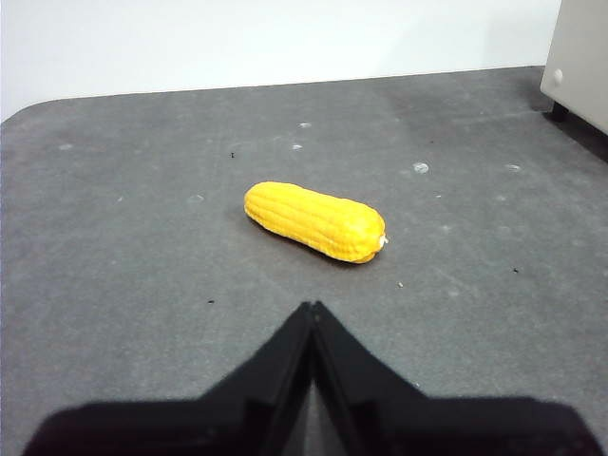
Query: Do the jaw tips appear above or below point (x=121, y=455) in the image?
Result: In the image, the jaw tips are above point (x=121, y=455).
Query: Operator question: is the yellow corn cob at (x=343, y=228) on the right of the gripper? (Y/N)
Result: Y
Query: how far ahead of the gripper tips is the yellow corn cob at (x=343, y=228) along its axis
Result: It's 0.179 meters.
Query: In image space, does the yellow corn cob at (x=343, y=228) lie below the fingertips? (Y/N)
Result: N.
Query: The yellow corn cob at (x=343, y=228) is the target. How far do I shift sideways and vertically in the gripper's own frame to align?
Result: Go 0.022 meters to the right and 0.035 meters down.
